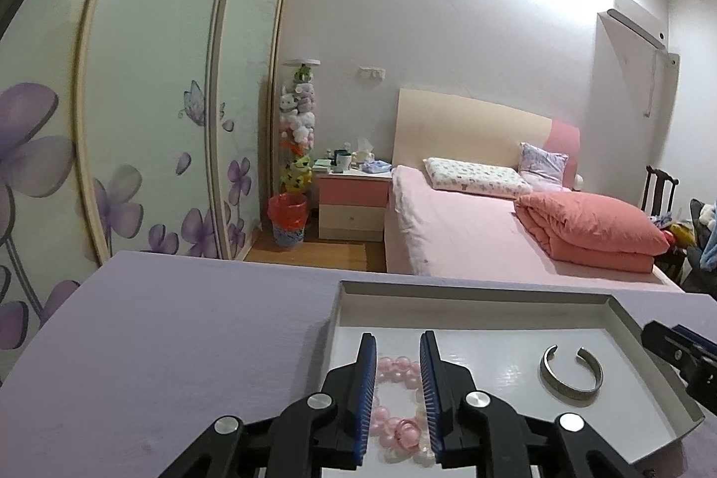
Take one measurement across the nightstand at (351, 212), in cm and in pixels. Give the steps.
Actual size ≈ 45.8 cm
Edge pixels: (350, 240), (353, 169)
Apparent size = √((353 - 350)² + (240 - 169)²) = 71 px
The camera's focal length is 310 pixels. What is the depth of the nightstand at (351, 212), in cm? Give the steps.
Distance from the camera = focal length × actual size / apparent size = 310 × 45.8 / 71 = 200.0 cm
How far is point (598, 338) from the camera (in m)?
0.292
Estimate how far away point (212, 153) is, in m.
1.152
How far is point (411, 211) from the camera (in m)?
1.406
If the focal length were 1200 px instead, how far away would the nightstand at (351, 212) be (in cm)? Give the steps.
Distance from the camera = focal length × actual size / apparent size = 1200 × 45.8 / 71 = 774.1 cm
